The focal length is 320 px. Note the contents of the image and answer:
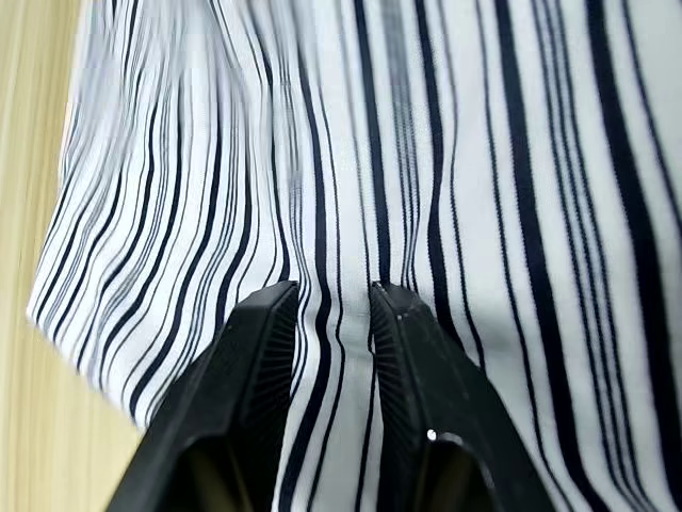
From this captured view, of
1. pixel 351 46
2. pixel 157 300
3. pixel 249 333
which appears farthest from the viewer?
pixel 157 300

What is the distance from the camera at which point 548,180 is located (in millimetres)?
76

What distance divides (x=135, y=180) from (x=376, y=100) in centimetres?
13.3

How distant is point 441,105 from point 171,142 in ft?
0.421

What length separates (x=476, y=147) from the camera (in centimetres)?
8.4

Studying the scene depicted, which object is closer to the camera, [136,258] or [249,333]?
[249,333]

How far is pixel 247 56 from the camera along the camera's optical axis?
0.412 feet

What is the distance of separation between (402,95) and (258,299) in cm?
7.0

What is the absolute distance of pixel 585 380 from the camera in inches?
2.90

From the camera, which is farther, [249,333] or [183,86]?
[183,86]

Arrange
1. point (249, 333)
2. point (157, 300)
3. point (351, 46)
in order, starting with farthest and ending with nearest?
point (157, 300) > point (351, 46) > point (249, 333)

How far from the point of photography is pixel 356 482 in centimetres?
10.2

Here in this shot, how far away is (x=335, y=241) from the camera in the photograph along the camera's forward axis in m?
0.110

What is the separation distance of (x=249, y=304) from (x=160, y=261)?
0.096 meters

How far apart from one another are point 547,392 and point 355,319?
0.052 meters

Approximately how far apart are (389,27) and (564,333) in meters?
0.094

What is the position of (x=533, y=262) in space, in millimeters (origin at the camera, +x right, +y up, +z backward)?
(46, 3, -78)

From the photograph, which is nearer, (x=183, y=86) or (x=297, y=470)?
(x=297, y=470)

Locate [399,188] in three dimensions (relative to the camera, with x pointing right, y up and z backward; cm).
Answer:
(1.7, 2.6, -9.8)

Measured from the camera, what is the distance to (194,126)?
14.6 centimetres

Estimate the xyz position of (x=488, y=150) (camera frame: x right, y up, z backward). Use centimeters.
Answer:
(3.7, 3.1, -8.2)

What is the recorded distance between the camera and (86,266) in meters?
0.172

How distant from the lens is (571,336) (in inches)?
2.94
